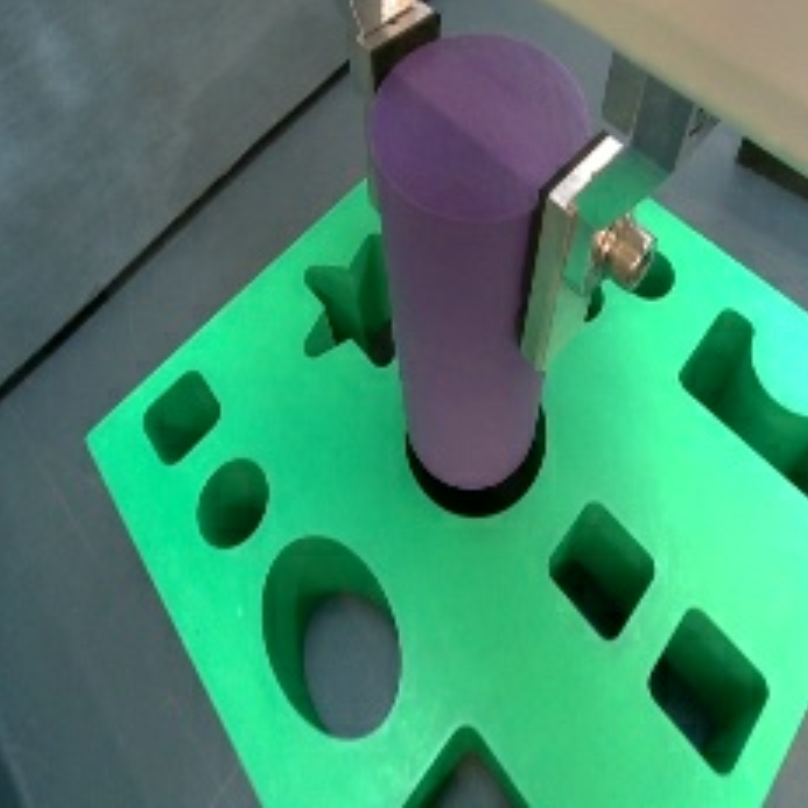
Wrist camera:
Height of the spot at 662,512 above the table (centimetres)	4.8
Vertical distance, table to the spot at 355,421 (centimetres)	4.8
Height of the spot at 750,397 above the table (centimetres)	3.9
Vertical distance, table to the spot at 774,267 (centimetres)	0.0
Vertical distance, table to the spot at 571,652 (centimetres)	4.8
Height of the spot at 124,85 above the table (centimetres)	5.3
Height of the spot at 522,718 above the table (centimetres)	4.8
